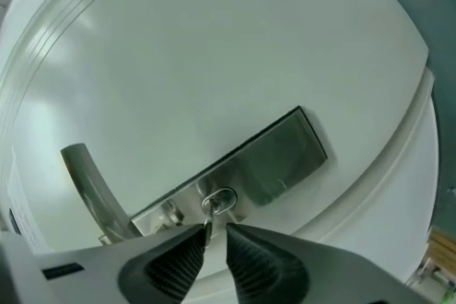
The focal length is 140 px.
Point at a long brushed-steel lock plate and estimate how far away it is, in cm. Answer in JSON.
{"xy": [278, 157], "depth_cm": 14.6}
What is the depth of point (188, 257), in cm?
8.4
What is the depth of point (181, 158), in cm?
15.7
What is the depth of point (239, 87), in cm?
14.8
